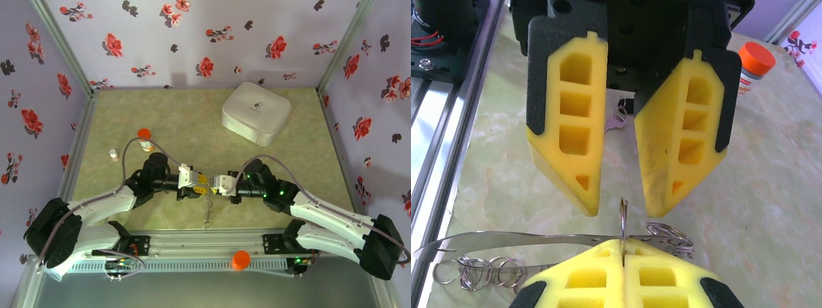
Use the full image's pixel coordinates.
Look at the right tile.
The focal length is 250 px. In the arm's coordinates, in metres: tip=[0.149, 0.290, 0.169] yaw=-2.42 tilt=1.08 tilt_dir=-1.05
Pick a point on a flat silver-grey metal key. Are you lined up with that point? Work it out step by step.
Flat silver-grey metal key: pixel (507, 241)
Going straight down, the gripper lands at: (561, 297)
Error right in the picture ≈ -0.054 m
Error up in the picture ≈ 0.043 m
Picture right, in the arm's axes = (cos(yaw), sin(yaw)) = (cos(-2.42), sin(-2.42)) = (-0.751, -0.661)
Picture up, in the arm's axes = (-sin(yaw), cos(yaw)) = (0.661, -0.751)
Move = error right · picture right + error up · picture up = -0.054 · (-0.751, -0.661) + 0.043 · (0.661, -0.751) = (0.069, 0.003) m
New position = tip + move = (0.149, 0.290) + (0.069, 0.003) = (0.218, 0.293) m
Length of the move = √(0.069² + 0.003²) = 0.069 m
Lined up (within 0.02 m)? 0.069 ≥ 0.02, so no
